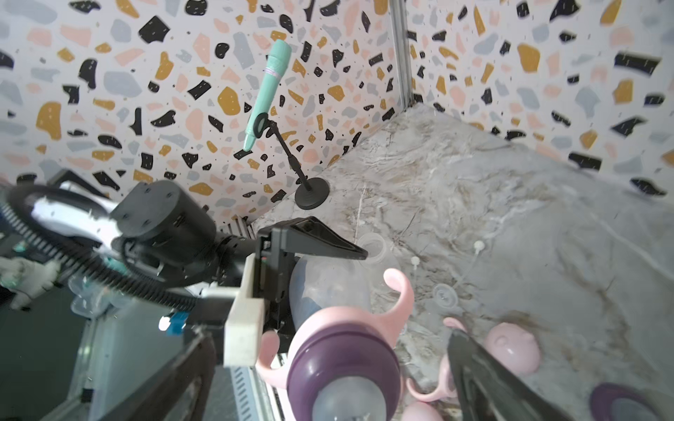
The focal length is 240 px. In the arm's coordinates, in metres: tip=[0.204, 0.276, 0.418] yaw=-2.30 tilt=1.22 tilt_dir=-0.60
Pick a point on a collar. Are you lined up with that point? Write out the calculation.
Collar: pixel (342, 364)
Where the gripper would land if it went straight down: (354, 361)
Offset right in the image: about -0.006 m
Offset up in the image: about -0.001 m
Image right, in the arm's axes = (cos(yaw), sin(yaw)) = (cos(-2.30), sin(-2.30)) = (-0.666, -0.746)
Image up, in the arm's axes = (-sin(yaw), cos(yaw)) = (0.746, -0.666)
Move = offset right * image right + offset up * image up = -0.006 * (-0.666, -0.746) + (-0.001) * (0.746, -0.666) = (0.003, 0.005) m
New position = tip + move = (0.204, 0.276) + (0.003, 0.005) = (0.207, 0.281) m
Distance to move = sqrt(0.003^2 + 0.005^2) = 0.006 m
Lined up (within 0.02 m)? 0.006 < 0.02, so yes
